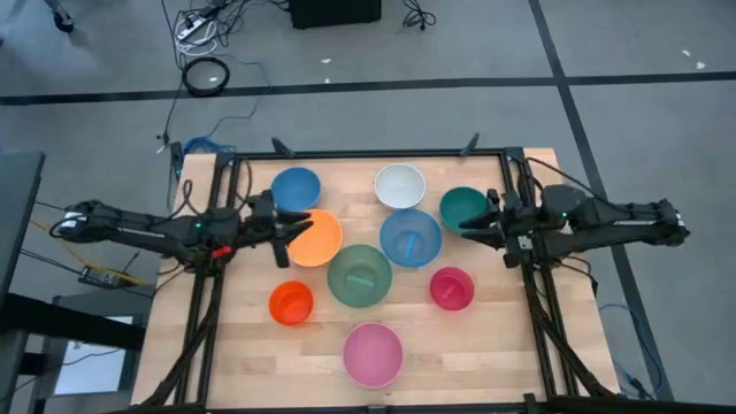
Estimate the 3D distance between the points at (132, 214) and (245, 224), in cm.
22.3
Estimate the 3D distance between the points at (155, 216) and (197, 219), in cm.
8.1
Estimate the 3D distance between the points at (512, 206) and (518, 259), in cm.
10.4
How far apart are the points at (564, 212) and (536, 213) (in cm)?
7.7
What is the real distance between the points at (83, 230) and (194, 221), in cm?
21.2
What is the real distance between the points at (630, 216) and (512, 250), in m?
0.272
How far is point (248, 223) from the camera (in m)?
0.789
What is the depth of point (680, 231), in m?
0.773
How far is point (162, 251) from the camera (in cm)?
86.5
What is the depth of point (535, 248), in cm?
93.4
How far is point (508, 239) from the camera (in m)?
0.717
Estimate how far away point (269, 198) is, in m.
0.833
